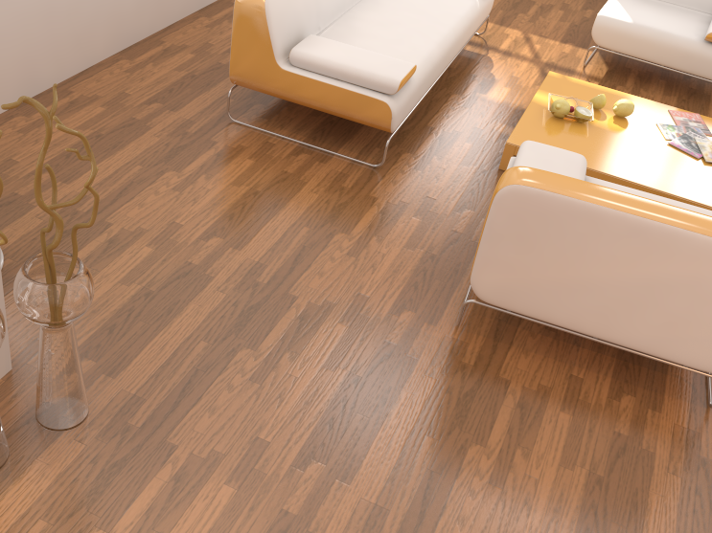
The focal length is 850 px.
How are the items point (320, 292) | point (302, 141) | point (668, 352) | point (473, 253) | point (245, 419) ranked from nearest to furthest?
point (245, 419) → point (668, 352) → point (320, 292) → point (473, 253) → point (302, 141)

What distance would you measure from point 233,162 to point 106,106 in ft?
2.43

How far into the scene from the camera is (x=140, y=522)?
7.36 feet

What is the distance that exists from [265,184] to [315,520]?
170 centimetres

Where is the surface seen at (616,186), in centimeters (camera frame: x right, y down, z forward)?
(102, -32, 336)

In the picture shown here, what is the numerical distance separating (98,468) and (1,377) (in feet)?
1.53

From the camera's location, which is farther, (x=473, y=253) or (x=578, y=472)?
(x=473, y=253)

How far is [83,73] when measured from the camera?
4.22 metres

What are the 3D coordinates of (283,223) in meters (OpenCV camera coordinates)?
(-0.30, -0.18, 3.43)

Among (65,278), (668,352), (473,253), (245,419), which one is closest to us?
(65,278)

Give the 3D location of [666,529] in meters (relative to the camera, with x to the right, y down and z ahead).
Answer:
(0.89, 0.76, 2.50)

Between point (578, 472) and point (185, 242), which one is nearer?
point (578, 472)

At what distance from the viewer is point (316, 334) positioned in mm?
2935

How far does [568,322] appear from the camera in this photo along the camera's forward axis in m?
2.87

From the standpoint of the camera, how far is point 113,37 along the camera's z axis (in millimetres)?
4386

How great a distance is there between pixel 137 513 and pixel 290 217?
1512 millimetres

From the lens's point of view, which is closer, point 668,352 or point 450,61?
point 668,352

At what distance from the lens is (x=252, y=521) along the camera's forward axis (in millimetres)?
2302

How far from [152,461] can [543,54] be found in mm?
3921

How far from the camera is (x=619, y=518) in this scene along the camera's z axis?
8.24 ft

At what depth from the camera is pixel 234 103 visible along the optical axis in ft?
13.8

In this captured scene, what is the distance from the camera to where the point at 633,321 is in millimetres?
2794

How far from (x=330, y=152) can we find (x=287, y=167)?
0.26 metres
